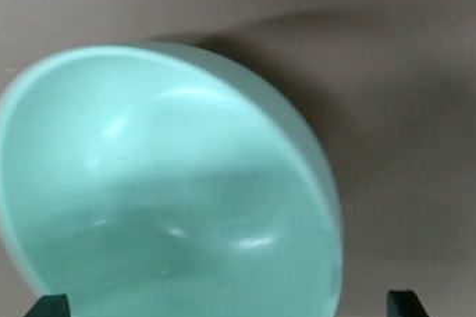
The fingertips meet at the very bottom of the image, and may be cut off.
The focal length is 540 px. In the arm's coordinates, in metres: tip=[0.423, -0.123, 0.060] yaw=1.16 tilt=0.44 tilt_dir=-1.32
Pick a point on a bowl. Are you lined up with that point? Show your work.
Bowl: pixel (170, 213)
Spot straight below the gripper: (292, 196)
Error right in the picture ≈ -0.054 m
Error up in the picture ≈ -0.016 m
Picture right, in the arm's axes = (cos(yaw), sin(yaw)) = (cos(1.16), sin(1.16)) = (0.399, 0.917)
Picture up, in the arm's axes = (-sin(yaw), cos(yaw)) = (-0.917, 0.399)
Move = error right * picture right + error up * picture up = -0.054 * (0.399, 0.917) + (-0.016) * (-0.917, 0.399) = (-0.007, -0.056) m
New position = tip + move = (0.423, -0.123) + (-0.007, -0.056) = (0.416, -0.179) m
Length of the move = sqrt((-0.007)^2 + (-0.056)^2) = 0.056 m
Lined up (within 0.02 m)? 0.056 >= 0.02, so no
